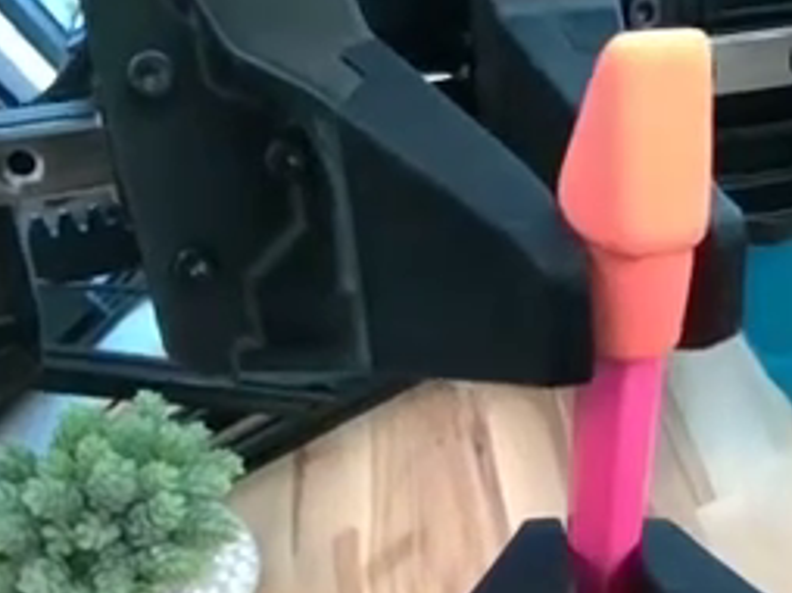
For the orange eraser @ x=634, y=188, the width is 1.3 cm.
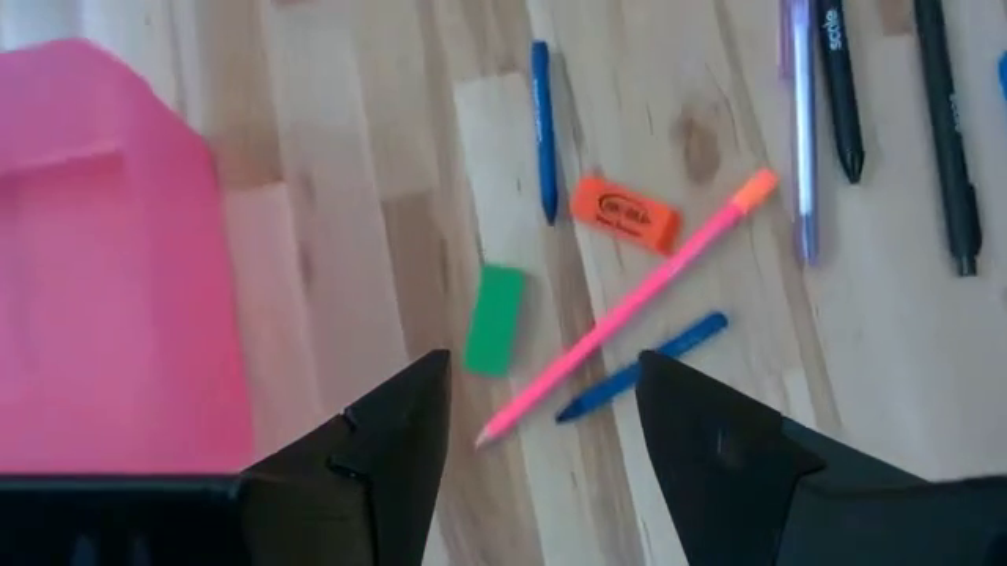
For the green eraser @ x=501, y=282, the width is 2.0 cm.
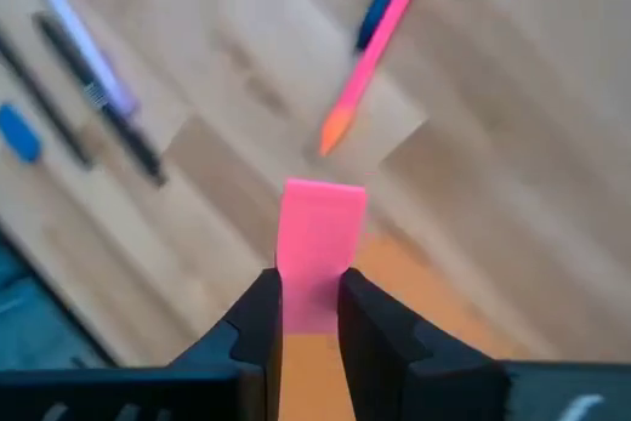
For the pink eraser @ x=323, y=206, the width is 2.0 cm.
